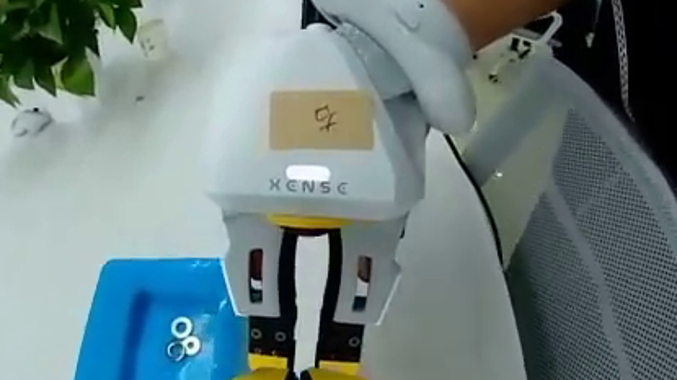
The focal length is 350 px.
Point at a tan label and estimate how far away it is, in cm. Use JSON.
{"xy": [309, 121], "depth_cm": 8.4}
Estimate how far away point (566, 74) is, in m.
0.236
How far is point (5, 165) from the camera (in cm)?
49.5
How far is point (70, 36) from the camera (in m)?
0.379
